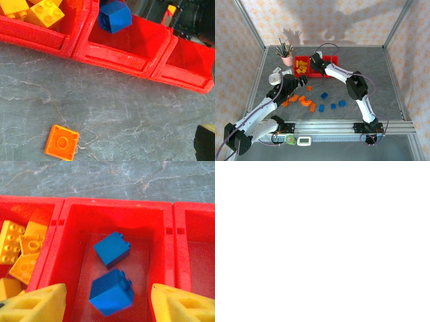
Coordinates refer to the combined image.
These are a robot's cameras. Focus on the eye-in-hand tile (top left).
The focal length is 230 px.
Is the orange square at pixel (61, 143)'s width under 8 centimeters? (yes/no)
yes
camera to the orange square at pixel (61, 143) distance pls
25 centimeters
